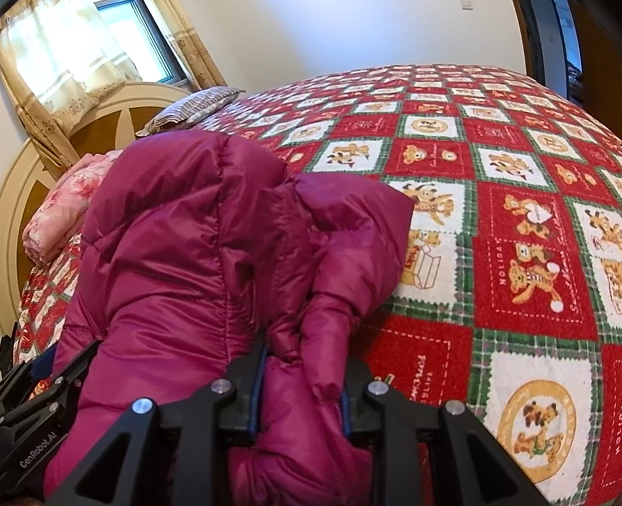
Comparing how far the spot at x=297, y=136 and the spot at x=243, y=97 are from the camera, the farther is the spot at x=243, y=97.
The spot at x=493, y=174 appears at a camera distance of 7.9 inches.
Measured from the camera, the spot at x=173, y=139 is 5.3 inches away.
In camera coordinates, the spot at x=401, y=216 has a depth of 5.1 inches.
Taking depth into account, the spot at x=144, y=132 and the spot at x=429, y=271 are 62.9 inches apart.
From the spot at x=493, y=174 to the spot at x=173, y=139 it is 10.6 inches.
